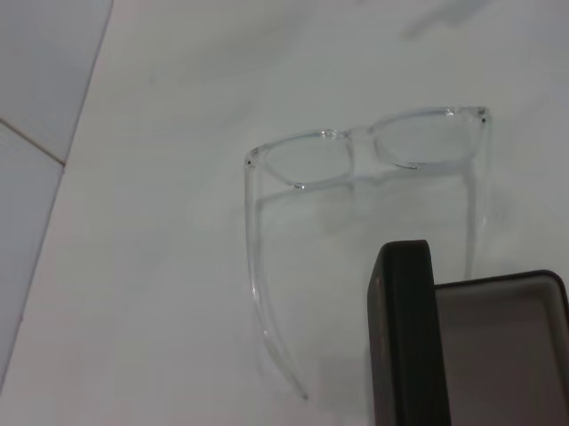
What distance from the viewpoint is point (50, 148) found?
1.553 feet

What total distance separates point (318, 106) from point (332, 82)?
22 millimetres

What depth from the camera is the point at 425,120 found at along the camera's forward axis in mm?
349

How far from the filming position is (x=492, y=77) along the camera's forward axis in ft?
1.119

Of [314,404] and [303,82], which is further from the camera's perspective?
[303,82]

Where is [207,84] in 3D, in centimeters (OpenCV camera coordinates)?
(-6.0, -11.0, 45.8)

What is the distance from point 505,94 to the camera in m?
0.332

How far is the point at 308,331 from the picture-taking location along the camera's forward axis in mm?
319

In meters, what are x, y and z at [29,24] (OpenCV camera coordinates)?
(-0.212, -0.164, 0.467)

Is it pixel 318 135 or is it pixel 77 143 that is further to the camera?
pixel 77 143

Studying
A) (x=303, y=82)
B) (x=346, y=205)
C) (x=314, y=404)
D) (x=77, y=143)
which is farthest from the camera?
(x=77, y=143)

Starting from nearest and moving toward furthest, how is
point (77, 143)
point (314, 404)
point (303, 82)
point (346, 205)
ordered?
point (314, 404) < point (346, 205) < point (303, 82) < point (77, 143)

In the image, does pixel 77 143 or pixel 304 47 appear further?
pixel 77 143

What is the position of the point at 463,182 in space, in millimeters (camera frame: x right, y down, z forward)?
(108, -19, 318)

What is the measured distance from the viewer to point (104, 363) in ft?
1.228

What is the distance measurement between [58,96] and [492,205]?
1.244ft

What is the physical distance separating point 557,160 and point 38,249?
1.273 feet

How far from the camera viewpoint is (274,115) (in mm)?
408

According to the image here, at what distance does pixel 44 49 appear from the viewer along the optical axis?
48.0 cm

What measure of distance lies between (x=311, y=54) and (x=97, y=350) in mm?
270

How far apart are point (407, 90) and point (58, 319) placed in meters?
0.304

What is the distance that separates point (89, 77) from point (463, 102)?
35.8 cm

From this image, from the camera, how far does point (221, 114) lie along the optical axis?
0.434 meters
